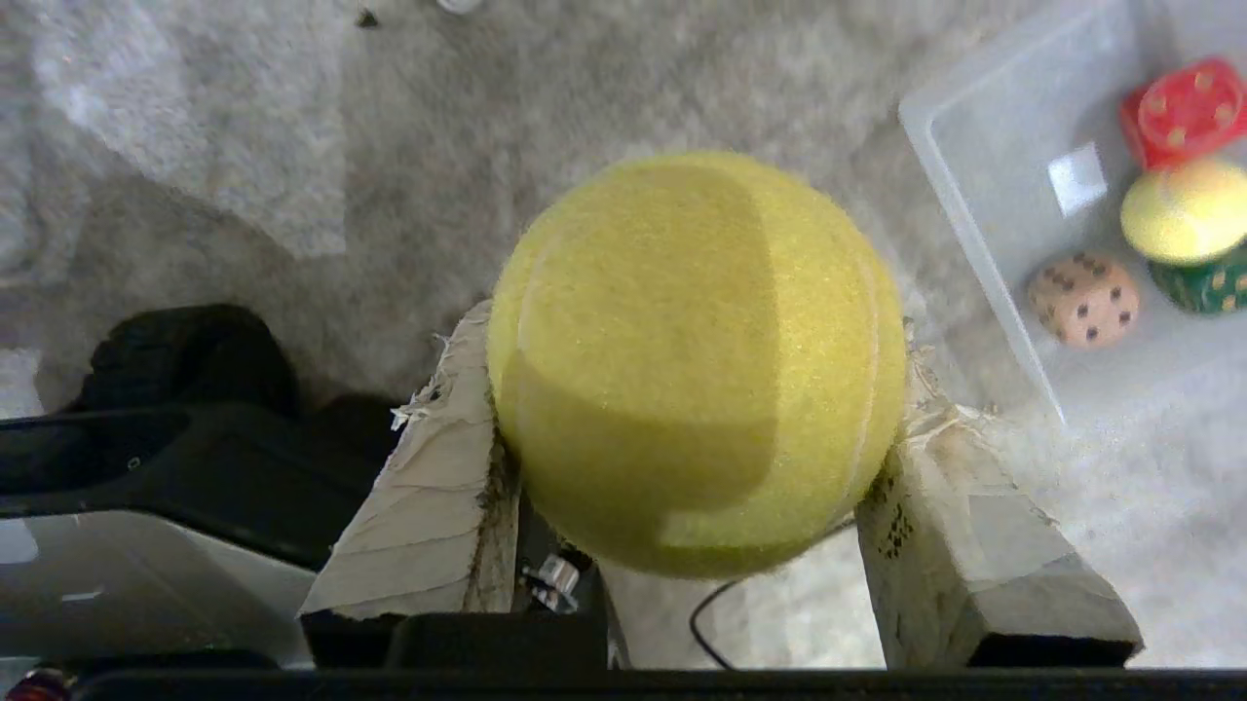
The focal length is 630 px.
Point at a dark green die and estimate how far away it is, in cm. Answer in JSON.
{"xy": [1203, 285], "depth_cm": 41.3}
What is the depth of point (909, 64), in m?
0.392
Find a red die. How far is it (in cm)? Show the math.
Position in the image: (1184, 109)
Endpoints: (1171, 73), (1206, 155)
Span in the image = sqrt((1206 - 1171)**2 + (155 - 73)**2) = 89 px
Physical span ~ 5.4 cm
Distance from the camera = focal length * physical span / span in the image = 630 * 5.4 / 89 = 38.2 cm
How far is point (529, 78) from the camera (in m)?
0.400
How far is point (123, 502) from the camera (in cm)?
25.8
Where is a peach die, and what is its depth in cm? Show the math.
Position in the image: (1084, 299)
Endpoints: (1061, 257), (1109, 344)
Span in the image = sqrt((1109 - 1061)**2 + (344 - 257)**2) = 99 px
Physical span ~ 6.8 cm
Distance from the camera = focal length * physical span / span in the image = 630 * 6.8 / 99 = 43.3 cm
